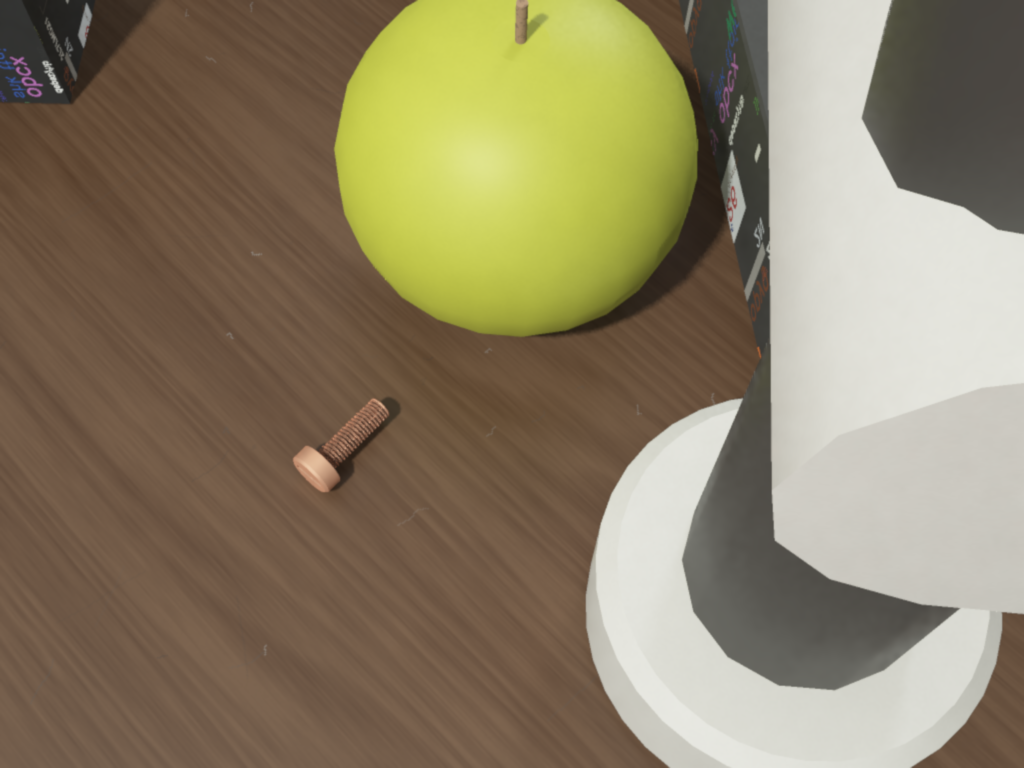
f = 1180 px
Prompt: Can you measure the bolt at (339,447) to the surface at (342,143)?
[1] 12.8 cm
[2] 7.0 cm
Response: [2]

Prompt: Is the surface at (887,598) further back in the scene than the surface at (701,427)?
[1] No
[2] Yes
Response: [1]

Prompt: What's the depth of the surface at (494,226) in this frame?
[1] 16.1 cm
[2] 24.1 cm
Response: [2]

Prompt: Range to the bolt at (339,447)?
[1] 2.8 cm
[2] 12.8 cm
[3] 27.6 cm
[4] 6.0 cm
Response: [3]

